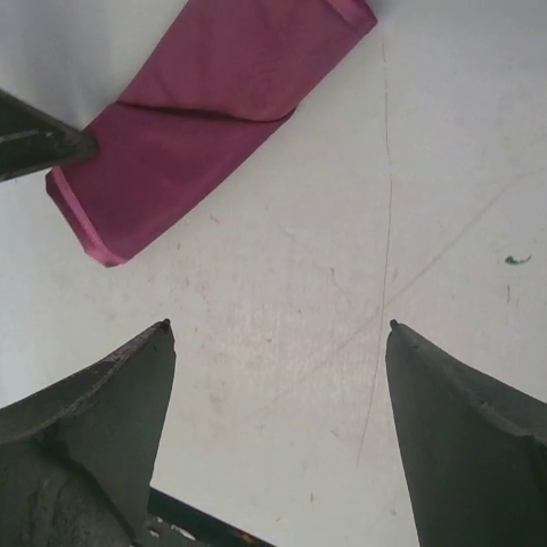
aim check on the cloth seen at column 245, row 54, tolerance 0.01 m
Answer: Nope
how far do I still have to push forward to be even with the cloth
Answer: Looking down the gripper's axis, the fingertips are behind the cloth by 0.185 m.
